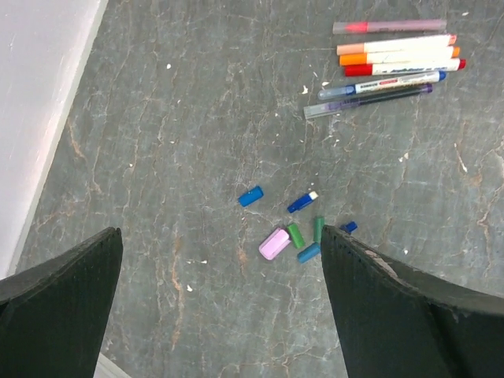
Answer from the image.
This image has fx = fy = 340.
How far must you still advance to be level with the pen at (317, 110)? 25.8cm ahead.
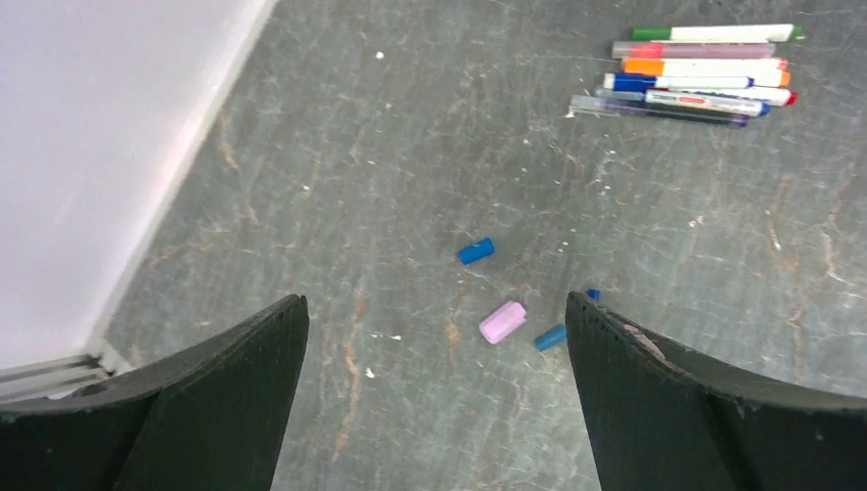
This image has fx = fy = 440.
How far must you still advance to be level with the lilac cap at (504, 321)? 11.7cm ahead.
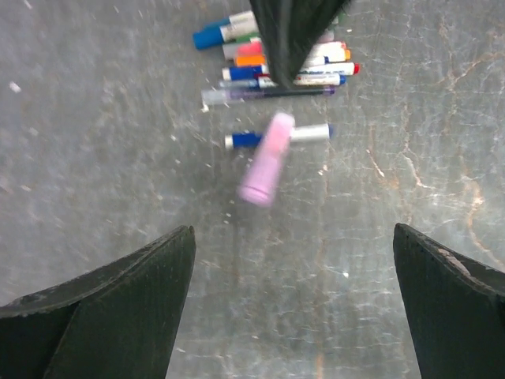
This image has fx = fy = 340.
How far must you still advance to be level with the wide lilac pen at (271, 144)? 15.9cm ahead.
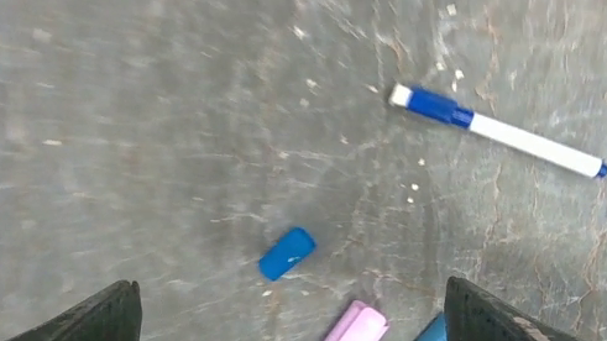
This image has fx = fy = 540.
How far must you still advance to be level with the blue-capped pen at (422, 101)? 13.1cm ahead.
